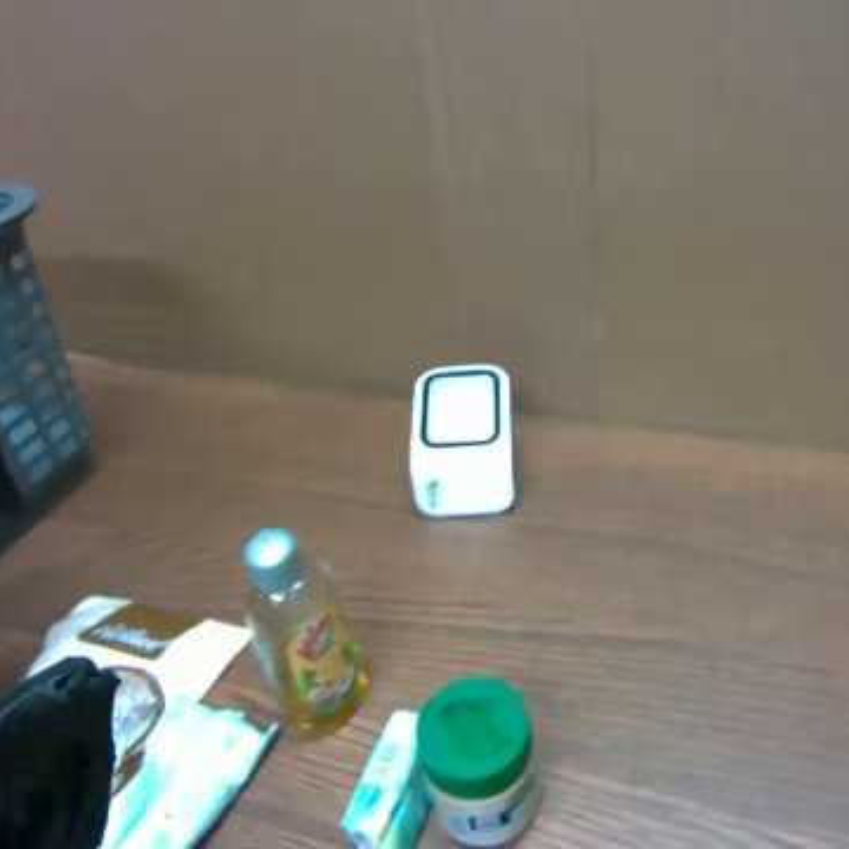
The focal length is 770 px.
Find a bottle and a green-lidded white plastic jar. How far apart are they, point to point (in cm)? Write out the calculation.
Bottle: pixel (300, 628), depth: about 47.4 cm
Green-lidded white plastic jar: pixel (472, 718), depth: about 44.3 cm
Difference in the image plane: about 11.7 cm
Depth difference = 47.4 - 44.3 = 3.1 cm
Total distance = sqrt(difference in the image plane^2 + depth difference^2) = sqrt(11.7^2 + 3.1^2) = 12.1 cm
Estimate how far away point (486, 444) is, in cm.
67.7
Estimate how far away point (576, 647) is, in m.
0.575
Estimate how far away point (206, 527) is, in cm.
71.6
